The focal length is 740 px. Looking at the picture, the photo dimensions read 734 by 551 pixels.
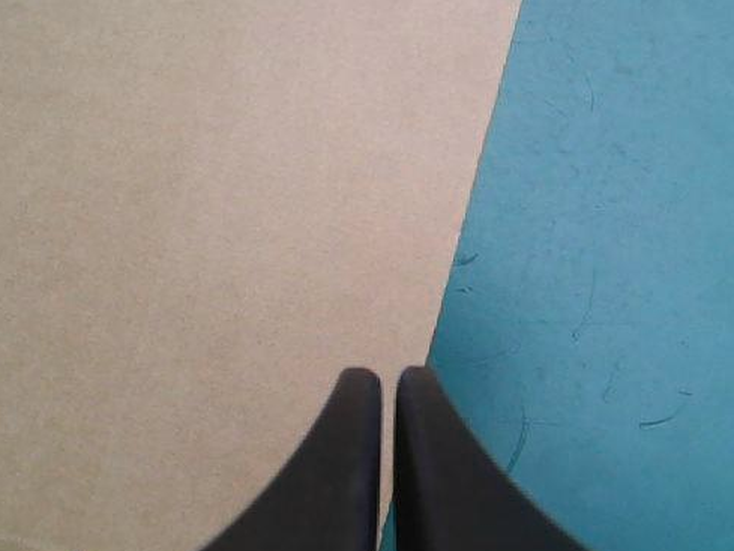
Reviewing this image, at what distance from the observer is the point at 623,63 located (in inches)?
10.18

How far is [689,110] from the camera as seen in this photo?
0.845 feet

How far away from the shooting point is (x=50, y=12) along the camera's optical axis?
261 mm

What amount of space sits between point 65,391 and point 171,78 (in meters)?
0.113

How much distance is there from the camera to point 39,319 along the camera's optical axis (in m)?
0.258

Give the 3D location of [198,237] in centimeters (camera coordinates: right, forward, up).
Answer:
(-5.8, 25.7, 1.3)

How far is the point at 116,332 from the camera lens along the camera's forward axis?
25.8 cm

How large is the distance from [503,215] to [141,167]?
0.419 ft

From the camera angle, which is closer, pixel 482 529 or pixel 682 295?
pixel 482 529

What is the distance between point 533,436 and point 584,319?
0.144ft

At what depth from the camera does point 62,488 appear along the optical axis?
0.846 ft

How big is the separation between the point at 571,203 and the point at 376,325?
0.265ft

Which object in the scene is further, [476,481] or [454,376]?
[454,376]

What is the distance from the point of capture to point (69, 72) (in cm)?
25.9

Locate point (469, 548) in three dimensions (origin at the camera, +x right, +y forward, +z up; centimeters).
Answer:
(1.0, 7.2, -2.6)

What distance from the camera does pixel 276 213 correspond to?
0.257m

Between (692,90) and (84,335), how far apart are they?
227 mm

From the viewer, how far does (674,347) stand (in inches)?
10.15

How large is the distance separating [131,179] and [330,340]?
89 mm

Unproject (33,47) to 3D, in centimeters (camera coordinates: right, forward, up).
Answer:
(-11.7, 26.0, 8.1)
